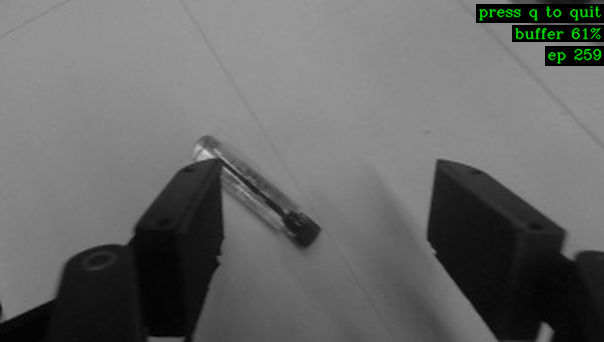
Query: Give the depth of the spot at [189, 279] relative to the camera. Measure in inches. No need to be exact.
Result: about 3 inches
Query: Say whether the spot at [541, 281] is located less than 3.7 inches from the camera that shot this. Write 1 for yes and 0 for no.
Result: 1
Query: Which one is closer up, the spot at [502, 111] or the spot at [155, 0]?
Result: the spot at [502, 111]
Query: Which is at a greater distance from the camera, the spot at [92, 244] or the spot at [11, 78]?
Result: the spot at [11, 78]
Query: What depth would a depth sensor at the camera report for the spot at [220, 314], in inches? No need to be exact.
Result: about 5 inches
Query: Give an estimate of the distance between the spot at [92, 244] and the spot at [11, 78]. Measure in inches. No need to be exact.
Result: about 3 inches
